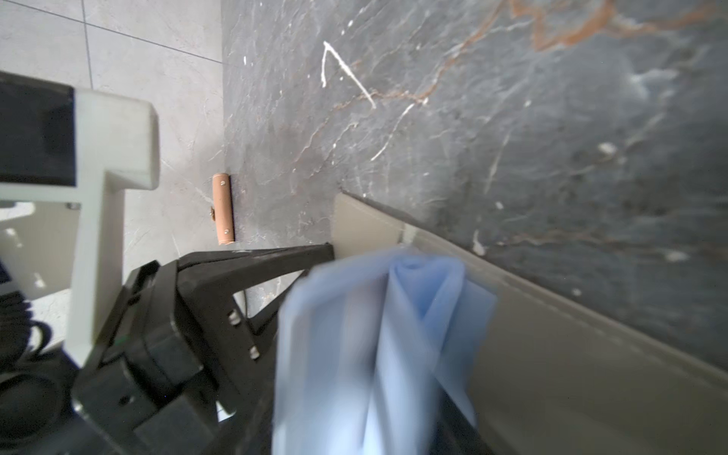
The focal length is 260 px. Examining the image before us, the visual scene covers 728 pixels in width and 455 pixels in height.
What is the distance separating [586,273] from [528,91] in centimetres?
4.9

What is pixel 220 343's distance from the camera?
0.113 metres

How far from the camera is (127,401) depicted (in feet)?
0.263

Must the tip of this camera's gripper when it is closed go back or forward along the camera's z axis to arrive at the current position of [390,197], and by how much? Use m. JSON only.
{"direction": "forward", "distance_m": 0.026}

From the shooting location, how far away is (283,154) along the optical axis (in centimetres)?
22.6

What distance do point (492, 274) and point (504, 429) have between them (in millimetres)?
47

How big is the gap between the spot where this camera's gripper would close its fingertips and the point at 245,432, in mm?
42

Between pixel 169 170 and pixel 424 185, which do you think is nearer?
pixel 424 185

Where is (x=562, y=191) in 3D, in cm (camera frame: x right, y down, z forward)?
(5.7, -0.9, 6.8)

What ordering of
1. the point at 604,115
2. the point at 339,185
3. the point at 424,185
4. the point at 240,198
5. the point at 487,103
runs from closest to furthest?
1. the point at 604,115
2. the point at 487,103
3. the point at 424,185
4. the point at 339,185
5. the point at 240,198

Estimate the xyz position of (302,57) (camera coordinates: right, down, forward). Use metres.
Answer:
(-0.035, -0.115, 0.185)

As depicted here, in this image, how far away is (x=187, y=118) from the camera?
1.540 ft

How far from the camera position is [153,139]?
0.311ft

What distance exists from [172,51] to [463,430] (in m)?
0.600

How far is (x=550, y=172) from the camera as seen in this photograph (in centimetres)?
7.0

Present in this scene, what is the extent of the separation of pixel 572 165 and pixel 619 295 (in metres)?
0.031

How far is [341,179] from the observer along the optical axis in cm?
15.4

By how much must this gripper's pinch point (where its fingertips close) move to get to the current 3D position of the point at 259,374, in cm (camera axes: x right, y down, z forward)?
(-4.6, 1.8, 3.3)

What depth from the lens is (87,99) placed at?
8.3 cm

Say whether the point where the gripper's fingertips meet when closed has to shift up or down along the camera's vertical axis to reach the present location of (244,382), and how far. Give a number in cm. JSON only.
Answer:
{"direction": "down", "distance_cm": 1.8}

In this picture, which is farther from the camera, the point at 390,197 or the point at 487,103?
the point at 390,197

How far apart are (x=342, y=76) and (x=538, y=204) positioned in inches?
4.74

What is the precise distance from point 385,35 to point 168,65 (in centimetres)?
49.4

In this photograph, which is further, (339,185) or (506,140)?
(339,185)

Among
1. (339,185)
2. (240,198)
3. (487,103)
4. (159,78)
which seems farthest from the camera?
(159,78)

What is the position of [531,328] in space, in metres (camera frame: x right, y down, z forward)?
(0.054, 0.028, 0.076)

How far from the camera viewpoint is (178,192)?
48.3 centimetres
